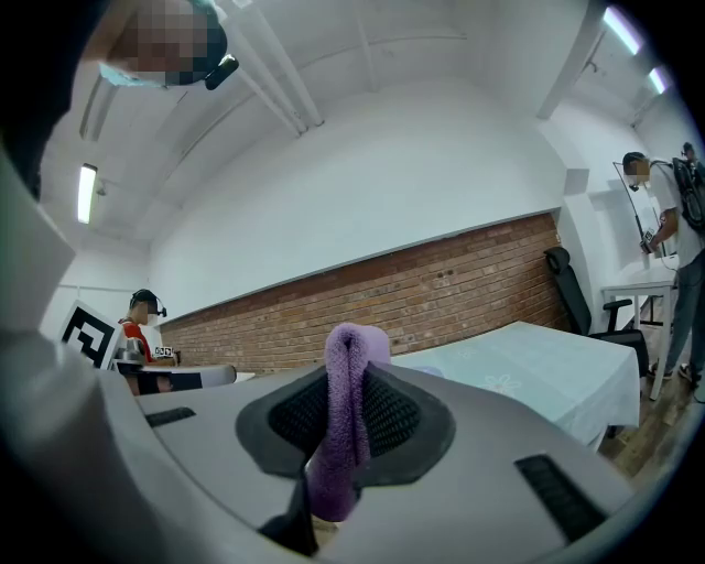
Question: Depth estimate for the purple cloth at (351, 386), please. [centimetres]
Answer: 8.5

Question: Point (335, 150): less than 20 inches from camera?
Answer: Nope

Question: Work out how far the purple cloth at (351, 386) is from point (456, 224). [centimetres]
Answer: 106.5

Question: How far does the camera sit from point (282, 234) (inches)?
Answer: 45.4

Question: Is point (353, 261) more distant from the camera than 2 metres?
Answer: Nope

